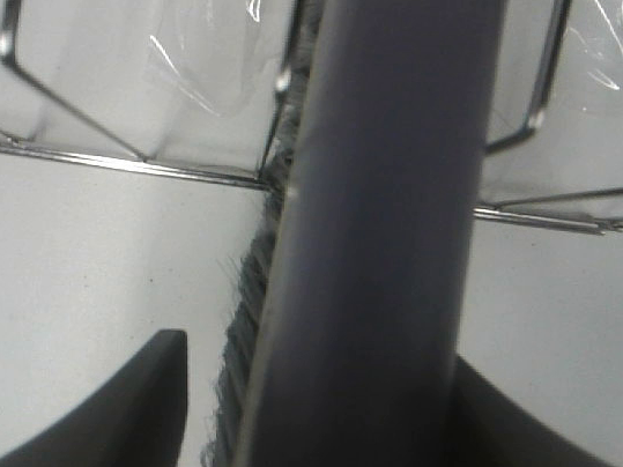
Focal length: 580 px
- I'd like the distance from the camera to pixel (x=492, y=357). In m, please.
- It's 0.195 metres away.
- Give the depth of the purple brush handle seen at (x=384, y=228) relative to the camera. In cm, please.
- Estimated at 8.2 centimetres.
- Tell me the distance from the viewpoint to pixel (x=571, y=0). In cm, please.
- About 18.8 centimetres.
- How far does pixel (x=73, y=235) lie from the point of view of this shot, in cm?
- Looks like 18.2 centimetres.
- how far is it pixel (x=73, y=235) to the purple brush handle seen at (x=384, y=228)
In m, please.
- Around 0.132 metres, point to point.
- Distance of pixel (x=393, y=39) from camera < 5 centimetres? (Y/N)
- N
